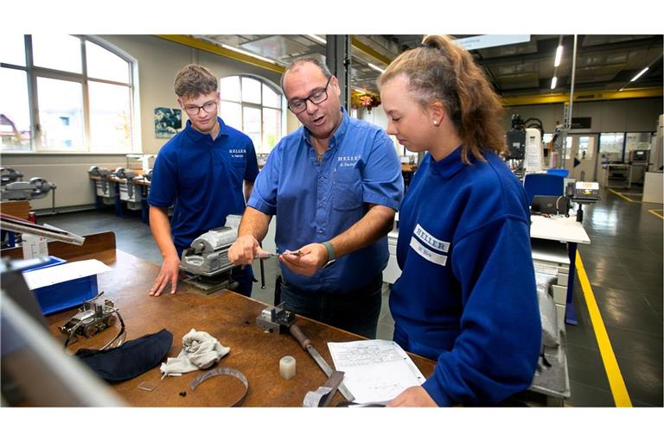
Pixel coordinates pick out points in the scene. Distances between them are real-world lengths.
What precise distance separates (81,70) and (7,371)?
8.19 metres

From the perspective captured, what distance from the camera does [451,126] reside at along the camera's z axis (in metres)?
0.81

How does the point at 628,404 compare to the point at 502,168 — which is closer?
the point at 502,168

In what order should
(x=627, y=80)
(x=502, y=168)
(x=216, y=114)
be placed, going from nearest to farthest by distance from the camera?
1. (x=502, y=168)
2. (x=216, y=114)
3. (x=627, y=80)

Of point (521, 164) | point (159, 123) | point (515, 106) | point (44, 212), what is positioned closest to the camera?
point (521, 164)

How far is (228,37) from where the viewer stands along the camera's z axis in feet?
23.3

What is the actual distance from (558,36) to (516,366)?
8.02 meters

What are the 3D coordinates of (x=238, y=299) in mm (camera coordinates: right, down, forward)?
(-329, 277, 1293)

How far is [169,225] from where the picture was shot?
158cm

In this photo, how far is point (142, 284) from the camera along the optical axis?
1439 millimetres

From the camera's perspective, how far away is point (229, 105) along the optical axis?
30.5ft

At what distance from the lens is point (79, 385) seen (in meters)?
0.26

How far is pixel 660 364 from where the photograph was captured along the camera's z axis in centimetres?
223

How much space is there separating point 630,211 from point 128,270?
917cm

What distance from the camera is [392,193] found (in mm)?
1263

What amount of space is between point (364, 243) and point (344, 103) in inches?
57.7

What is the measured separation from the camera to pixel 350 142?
4.33 feet

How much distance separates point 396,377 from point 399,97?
629 millimetres

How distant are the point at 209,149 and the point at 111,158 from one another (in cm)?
661

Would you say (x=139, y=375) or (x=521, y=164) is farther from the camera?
(x=521, y=164)

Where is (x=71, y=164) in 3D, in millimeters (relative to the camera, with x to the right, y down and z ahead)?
(-4649, -1010, 6578)

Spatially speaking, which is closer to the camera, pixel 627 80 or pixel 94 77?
pixel 94 77

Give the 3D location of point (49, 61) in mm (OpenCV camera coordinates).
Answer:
(-4795, -2710, 6266)
